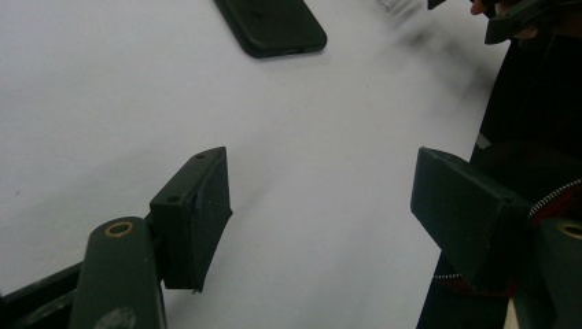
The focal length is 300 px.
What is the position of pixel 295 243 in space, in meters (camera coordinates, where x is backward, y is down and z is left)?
(-0.161, 0.042, -0.002)

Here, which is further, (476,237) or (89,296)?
(476,237)

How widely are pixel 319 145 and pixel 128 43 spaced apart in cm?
12.9

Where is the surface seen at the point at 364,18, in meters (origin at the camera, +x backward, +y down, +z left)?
(-0.300, -0.148, -0.074)

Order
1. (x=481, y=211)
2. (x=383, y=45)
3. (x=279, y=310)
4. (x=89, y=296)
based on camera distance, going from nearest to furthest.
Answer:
(x=89, y=296), (x=481, y=211), (x=279, y=310), (x=383, y=45)

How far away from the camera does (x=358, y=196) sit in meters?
0.195

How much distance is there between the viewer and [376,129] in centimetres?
23.2

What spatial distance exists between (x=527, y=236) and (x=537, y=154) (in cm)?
30.5

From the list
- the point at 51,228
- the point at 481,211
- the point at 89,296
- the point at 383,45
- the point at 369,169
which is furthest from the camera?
the point at 383,45

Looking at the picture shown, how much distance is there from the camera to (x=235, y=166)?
0.541ft

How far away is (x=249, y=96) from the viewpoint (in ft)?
0.625

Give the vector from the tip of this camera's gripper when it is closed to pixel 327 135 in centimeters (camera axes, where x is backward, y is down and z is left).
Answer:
(-9.5, -2.3, -1.5)

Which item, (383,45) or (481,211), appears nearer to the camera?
(481,211)

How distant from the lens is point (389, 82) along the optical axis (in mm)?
268

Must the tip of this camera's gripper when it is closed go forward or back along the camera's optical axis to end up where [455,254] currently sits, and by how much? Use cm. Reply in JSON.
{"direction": "back", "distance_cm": 2.8}

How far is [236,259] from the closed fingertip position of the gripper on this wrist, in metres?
0.065

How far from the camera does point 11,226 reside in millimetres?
113

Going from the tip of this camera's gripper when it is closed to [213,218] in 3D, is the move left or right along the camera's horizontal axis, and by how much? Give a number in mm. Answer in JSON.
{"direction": "left", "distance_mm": 33}

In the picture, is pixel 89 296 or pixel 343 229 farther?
pixel 343 229

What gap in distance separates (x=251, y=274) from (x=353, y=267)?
0.061m

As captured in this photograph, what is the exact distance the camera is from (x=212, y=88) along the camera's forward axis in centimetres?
18.1

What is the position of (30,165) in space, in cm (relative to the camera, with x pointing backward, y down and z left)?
(-12.4, 0.0, 10.9)

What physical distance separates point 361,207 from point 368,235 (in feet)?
0.058

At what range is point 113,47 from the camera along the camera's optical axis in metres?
0.164

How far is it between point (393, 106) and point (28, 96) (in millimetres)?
241

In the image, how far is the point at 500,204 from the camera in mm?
69

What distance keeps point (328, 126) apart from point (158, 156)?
114 mm
